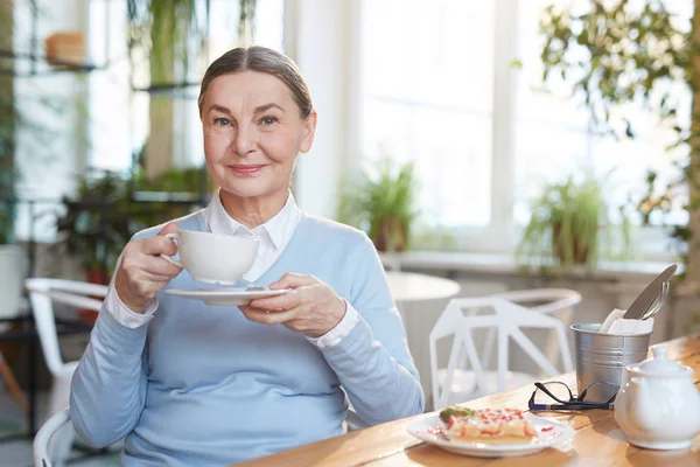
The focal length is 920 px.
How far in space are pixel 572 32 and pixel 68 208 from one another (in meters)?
2.75

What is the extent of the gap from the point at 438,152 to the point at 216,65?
283cm

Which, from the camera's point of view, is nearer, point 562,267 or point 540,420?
point 540,420

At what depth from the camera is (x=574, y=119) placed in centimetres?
393

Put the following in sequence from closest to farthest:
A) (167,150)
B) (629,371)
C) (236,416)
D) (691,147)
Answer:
(629,371), (236,416), (691,147), (167,150)

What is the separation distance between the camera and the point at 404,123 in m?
4.38

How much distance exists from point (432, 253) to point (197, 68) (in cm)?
136

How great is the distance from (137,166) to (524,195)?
2.00 m

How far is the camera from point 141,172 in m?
4.72

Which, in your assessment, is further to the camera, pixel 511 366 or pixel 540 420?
pixel 511 366

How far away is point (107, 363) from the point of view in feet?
4.77

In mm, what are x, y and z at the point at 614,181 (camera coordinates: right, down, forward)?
(1059, -208, 3676)

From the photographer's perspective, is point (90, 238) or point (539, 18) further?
point (90, 238)

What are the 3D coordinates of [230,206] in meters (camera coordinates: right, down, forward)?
(-0.21, -0.05, 1.63)

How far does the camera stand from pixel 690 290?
3234mm

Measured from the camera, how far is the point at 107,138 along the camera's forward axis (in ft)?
17.8

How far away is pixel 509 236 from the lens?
4.10 m

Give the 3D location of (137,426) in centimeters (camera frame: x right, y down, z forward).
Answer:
(-36, 33, 157)

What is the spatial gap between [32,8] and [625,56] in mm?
3034

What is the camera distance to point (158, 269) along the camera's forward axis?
4.28 ft

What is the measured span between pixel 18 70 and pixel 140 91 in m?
1.47

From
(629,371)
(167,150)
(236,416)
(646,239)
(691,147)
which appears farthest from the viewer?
(167,150)

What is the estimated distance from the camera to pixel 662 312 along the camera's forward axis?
333cm
